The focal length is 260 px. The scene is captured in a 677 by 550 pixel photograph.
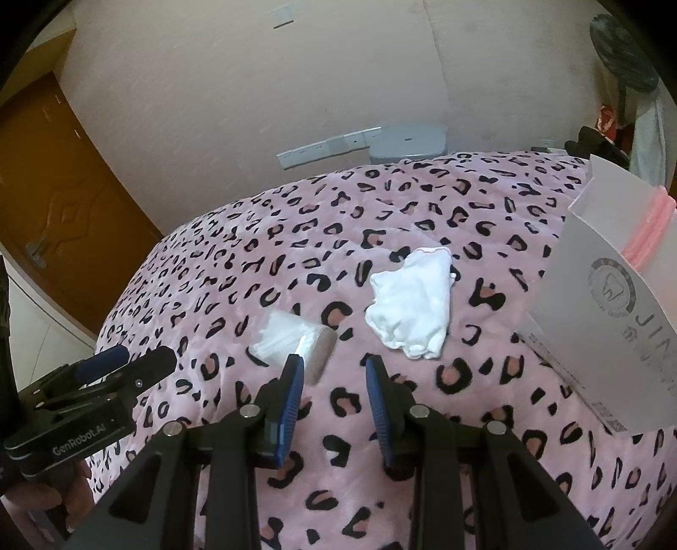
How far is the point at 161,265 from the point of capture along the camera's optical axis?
583 millimetres

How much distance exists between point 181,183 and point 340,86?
1.063m

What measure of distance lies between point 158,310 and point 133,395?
1.371ft

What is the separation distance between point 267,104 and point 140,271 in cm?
86.3

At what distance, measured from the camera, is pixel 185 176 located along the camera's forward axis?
1.233 meters

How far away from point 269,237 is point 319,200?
12.3 cm

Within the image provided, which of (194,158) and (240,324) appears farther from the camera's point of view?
(194,158)

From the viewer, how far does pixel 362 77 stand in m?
0.769

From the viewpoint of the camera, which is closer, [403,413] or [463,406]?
[403,413]

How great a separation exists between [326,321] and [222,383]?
156 millimetres

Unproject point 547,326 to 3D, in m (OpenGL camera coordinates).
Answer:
(0.193, -0.031, -0.175)

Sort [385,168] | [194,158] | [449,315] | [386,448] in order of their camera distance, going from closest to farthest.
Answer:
[386,448], [449,315], [385,168], [194,158]

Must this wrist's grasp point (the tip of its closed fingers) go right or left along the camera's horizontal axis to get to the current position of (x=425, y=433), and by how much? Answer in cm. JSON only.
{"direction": "right", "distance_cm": 2.6}

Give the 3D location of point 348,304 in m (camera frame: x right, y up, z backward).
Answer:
(0.018, -0.014, -0.300)

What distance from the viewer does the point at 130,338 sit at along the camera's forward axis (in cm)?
41.5

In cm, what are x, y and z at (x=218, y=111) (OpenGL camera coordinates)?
(-53.9, 85.7, -92.3)

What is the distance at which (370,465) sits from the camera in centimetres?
19.9

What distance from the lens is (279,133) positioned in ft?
3.364

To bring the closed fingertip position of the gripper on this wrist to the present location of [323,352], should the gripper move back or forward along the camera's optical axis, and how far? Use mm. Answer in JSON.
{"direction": "forward", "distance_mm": 134}

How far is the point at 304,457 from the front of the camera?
221mm

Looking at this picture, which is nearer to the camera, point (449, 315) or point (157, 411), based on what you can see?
point (449, 315)

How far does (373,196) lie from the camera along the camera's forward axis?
43.4 cm

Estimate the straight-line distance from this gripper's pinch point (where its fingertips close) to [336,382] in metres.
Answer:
0.139

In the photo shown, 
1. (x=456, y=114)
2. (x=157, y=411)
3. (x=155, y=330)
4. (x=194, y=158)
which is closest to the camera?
(x=157, y=411)

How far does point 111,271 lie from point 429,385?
1828 millimetres

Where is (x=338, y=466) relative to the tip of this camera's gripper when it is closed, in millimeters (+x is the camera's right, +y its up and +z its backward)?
(4, -127, -78)

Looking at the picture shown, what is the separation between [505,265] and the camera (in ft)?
0.872
